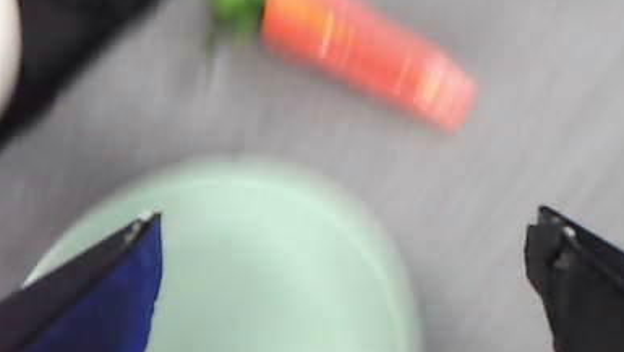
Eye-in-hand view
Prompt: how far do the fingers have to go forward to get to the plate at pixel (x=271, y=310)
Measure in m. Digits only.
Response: 0.197

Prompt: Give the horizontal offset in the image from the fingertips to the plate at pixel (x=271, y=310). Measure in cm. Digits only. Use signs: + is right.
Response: -3.9

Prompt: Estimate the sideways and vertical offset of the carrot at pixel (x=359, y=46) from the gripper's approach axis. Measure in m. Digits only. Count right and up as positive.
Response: 0.007, -0.062

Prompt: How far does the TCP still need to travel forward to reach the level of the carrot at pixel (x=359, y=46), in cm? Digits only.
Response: 31.1

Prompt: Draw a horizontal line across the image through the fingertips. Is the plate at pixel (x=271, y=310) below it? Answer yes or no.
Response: yes

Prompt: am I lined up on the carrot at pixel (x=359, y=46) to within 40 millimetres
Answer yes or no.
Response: no

